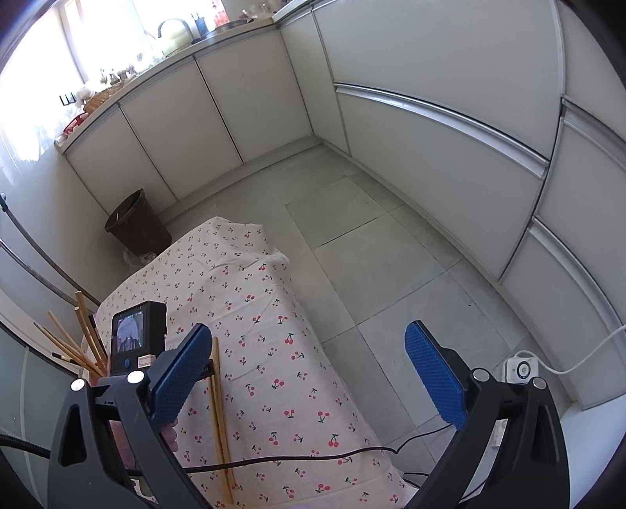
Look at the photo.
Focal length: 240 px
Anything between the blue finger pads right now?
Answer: No, the jaws are open and nothing is gripped between the blue pads.
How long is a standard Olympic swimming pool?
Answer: An Olympic swimming pool is 50 metres long.
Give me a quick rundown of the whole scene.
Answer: It's a kitchen-like room with pale cabinets, a grey tiled floor and a counter with a faucet by a bright window. A white cloth with a small red print is spread in the foreground, with wooden sticks and a small black device with a screen on the left. A dark bin stands by the cabinets, and a black cable runs across the cloth.
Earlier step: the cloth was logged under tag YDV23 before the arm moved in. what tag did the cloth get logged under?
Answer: The cloth was logged under tag YDV23.
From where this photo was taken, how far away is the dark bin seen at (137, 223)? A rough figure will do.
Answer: about 84 cm
